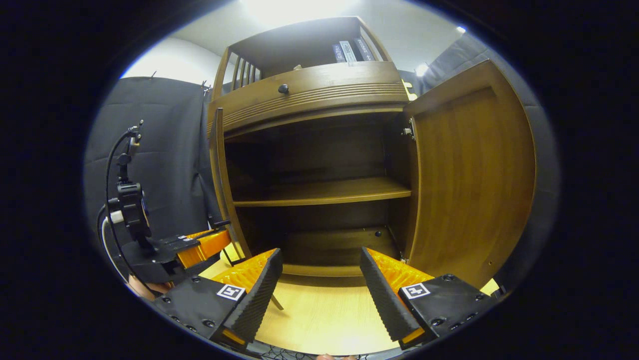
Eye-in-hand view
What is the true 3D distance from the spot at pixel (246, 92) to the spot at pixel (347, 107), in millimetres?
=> 176mm
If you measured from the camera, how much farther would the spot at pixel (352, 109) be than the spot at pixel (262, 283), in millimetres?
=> 130mm
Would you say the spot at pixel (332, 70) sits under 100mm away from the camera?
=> No
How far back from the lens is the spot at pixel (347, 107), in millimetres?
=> 213mm
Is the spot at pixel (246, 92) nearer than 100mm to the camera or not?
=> No
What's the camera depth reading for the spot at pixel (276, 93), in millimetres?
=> 209mm
